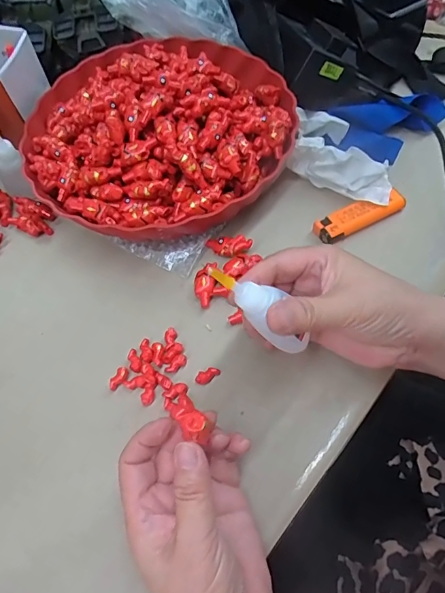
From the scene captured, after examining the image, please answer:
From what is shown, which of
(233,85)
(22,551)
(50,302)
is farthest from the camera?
(233,85)

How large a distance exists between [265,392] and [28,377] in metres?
0.18

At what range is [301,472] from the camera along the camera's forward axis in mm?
290

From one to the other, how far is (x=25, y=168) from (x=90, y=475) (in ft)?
0.87

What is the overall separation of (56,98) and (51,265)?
17.7cm

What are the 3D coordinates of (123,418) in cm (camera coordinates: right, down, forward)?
(-7.1, 8.8, 30.9)

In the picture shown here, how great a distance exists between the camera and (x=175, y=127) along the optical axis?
35.1cm

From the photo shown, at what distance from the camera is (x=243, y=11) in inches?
17.47

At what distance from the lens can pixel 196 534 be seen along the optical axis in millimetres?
216

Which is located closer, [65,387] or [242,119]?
[65,387]

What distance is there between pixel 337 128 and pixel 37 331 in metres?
0.33

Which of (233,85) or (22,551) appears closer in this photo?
(22,551)

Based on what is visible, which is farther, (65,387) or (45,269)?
(45,269)

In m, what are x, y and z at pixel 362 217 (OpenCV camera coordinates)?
(0.121, -0.068, 0.370)

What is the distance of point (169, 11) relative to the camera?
1.387 ft

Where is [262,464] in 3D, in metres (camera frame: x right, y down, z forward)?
(0.027, 0.114, 0.290)

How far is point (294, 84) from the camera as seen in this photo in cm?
41.8

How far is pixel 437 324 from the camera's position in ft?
0.87

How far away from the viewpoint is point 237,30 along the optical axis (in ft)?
1.48

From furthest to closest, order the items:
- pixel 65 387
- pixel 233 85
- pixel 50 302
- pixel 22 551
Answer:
1. pixel 233 85
2. pixel 50 302
3. pixel 65 387
4. pixel 22 551

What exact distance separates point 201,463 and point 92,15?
0.47 m

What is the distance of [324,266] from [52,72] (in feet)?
1.32

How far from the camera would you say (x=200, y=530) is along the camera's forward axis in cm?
21.8
